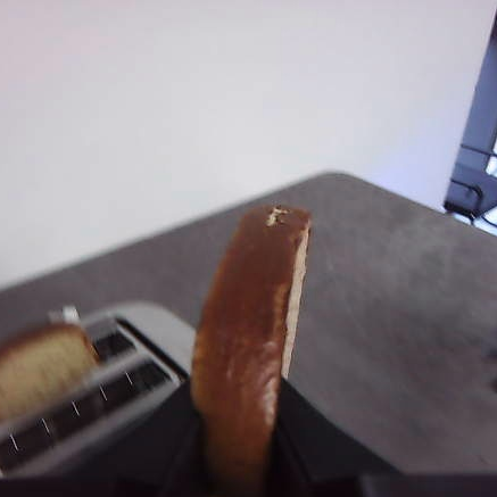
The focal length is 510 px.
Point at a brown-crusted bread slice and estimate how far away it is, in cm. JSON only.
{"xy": [245, 336], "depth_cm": 9.2}
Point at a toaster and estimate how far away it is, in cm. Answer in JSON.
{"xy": [93, 417], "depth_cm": 39.9}
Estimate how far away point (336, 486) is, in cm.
6.4
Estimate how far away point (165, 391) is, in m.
0.42
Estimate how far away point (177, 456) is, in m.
0.09
